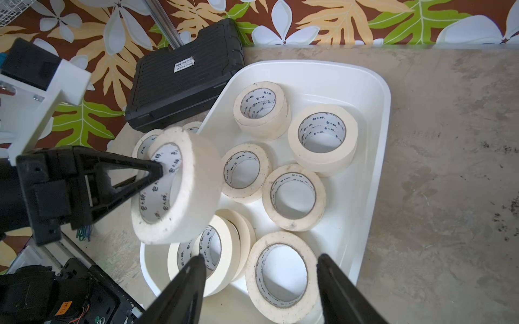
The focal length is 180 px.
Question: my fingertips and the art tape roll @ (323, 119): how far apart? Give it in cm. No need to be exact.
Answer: roughly 31 centimeters

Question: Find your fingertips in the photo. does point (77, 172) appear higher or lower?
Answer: higher

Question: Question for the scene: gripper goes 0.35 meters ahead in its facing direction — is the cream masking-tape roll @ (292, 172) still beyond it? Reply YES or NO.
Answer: NO

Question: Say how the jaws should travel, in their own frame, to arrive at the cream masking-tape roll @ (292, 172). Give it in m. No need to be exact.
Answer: 0.06 meters to the right / 0.08 meters down / 0.24 meters forward

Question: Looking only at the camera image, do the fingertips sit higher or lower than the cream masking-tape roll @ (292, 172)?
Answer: lower

